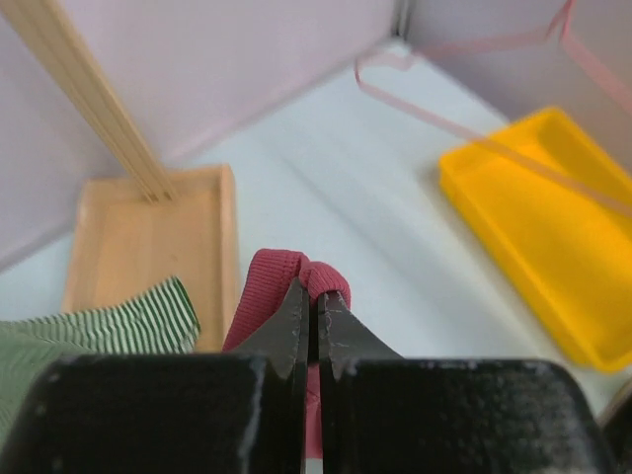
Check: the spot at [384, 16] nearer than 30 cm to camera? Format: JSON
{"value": false}
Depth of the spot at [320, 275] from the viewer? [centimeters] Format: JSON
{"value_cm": 12.7}
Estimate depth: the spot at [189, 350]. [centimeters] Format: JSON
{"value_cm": 53.2}
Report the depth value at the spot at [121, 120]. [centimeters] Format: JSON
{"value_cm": 48.0}
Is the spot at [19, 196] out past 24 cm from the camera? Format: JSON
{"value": true}
